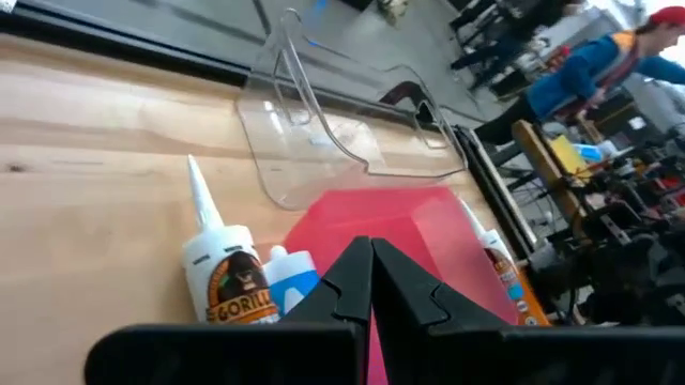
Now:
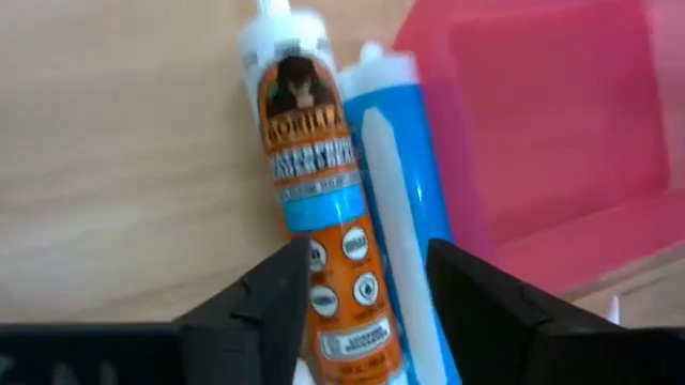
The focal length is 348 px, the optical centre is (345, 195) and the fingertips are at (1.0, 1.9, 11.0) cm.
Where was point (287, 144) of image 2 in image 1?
[236, 319]
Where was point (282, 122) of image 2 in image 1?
[232, 304]
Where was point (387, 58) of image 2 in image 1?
[292, 254]
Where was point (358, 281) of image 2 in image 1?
out of view
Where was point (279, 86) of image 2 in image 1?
[229, 275]
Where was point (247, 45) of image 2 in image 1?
[197, 249]
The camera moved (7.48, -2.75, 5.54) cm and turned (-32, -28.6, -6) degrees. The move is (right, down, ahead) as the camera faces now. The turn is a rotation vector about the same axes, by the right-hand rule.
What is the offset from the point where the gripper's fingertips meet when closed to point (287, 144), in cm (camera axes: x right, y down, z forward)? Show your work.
In image 1: (236, 319)
Lens distortion: small
Corrected for the turn = (236, 319) rotated by (32, 28.6, 6) degrees = (418, 112)
Disparity in x = 418 − 287 = 131 px
Pixels from centre = 418 − 345 = 73 px
Depth = (focal length × move right − pixels from centre × move ahead) ÷ disparity = (348 × 7.48 − 73 × 5.54) ÷ 131 = (2603.04 − 404.42) ÷ 131 = 2198.62 ÷ 131 = 16.8 cm
Right of the camera = (x − centre x) × depth ÷ focal length = (287 − 345) × 16.8 ÷ 348 = -2.8 cm
Down from the camera = (y − centre y) × depth ÷ focal length = (144 − 195) × 16.8 ÷ 348 = -2.5 cm
Offset = (right, down, depth) − fingertips = (-2.8, -2.5, 16.8) − (1.0, 1.9, 11.0) = (-3.8, -4.4, 5.8) cm
Between the fingers? no
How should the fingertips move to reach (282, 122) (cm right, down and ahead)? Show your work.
In image 1: (232, 304)
Lens distortion: small
Corrected for the turn = (232, 304) rotated by (32, 28.6, 6) degrees = (415, 97)
Disparity in x = 415 − 282 = 133 px
Pixels from centre = 415 − 345 = 70 px
Depth = (focal length × move right − pixels from centre × move ahead) ÷ disparity = (348 × 7.48 − 70 × 5.54) ÷ 133 = (2603.04 − 387.8) ÷ 133 = 2215.24 ÷ 133 = 16.7 cm
Right of the camera = (x − centre x) × depth ÷ focal length = (282 − 345) × 16.7 ÷ 348 = -3.0 cm
Down from the camera = (y − centre y) × depth ÷ focal length = (122 − 195) × 16.7 ÷ 348 = -3.5 cm
Offset = (right, down, depth) − fingertips = (-3.0, -3.5, 16.7) − (1.0, 1.9, 11.0) = (-4.0, -5.4, 5.7) cm
Between the fingers? no
